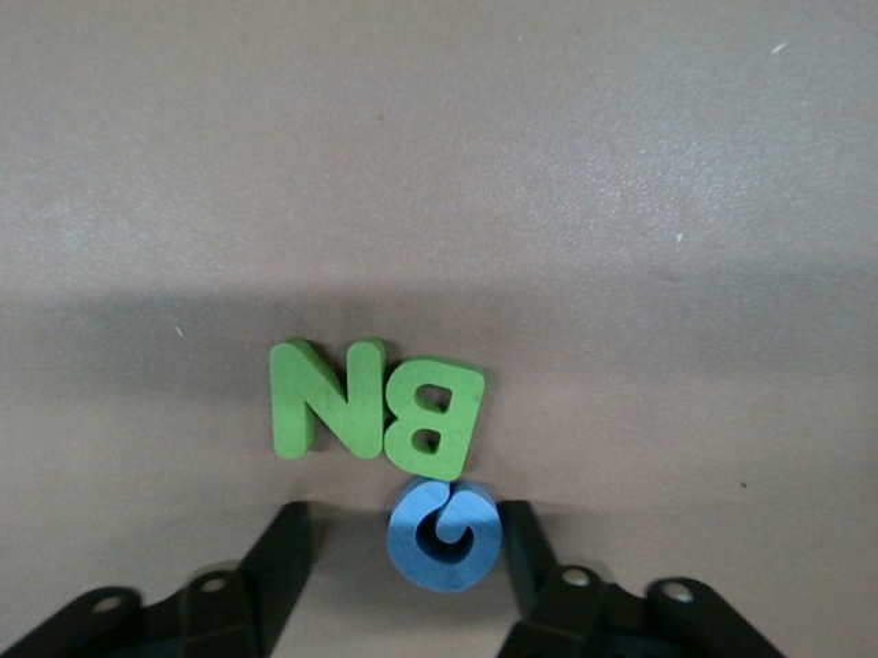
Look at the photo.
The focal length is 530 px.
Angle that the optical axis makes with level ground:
83 degrees
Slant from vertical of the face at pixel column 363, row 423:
89 degrees
